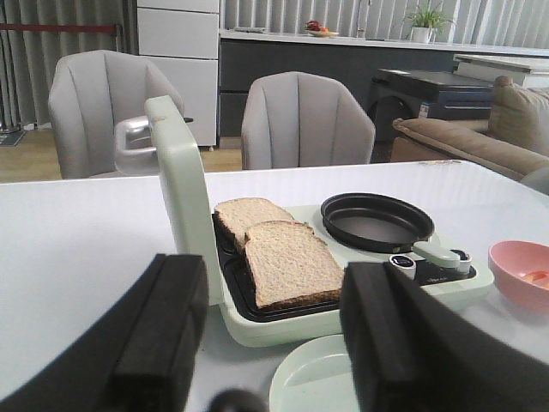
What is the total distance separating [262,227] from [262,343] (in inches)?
6.01

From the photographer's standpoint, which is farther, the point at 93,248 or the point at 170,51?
the point at 170,51

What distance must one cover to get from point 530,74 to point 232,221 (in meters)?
2.08

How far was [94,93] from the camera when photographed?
159.9cm

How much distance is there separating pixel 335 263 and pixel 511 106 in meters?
1.68

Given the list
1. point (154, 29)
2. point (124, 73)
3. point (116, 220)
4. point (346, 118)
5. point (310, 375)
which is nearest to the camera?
point (310, 375)

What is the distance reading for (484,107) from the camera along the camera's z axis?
7.117 feet

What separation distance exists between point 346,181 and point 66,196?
0.58 meters

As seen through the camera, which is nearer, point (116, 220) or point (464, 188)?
point (116, 220)

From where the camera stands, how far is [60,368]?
70mm

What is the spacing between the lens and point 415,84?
2.18 m

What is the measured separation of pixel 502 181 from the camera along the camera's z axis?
1052mm

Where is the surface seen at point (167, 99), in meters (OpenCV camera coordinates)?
(-0.130, -0.106, 0.509)

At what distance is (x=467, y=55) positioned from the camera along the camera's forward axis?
2.57 meters

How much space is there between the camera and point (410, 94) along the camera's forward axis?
7.232ft

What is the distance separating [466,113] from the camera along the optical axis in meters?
2.15

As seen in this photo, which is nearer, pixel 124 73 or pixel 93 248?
pixel 93 248

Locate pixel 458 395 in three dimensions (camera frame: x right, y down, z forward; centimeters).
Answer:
(3.0, 3.4, 7.0)

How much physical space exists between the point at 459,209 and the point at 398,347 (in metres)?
0.87

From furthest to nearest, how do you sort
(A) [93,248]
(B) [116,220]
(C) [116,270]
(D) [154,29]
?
(D) [154,29] → (B) [116,220] → (A) [93,248] → (C) [116,270]

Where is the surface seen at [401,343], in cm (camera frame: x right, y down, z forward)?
(2.5, 3.1, 8.5)

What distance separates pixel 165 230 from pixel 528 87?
2.12m

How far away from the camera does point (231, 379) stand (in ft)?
1.40
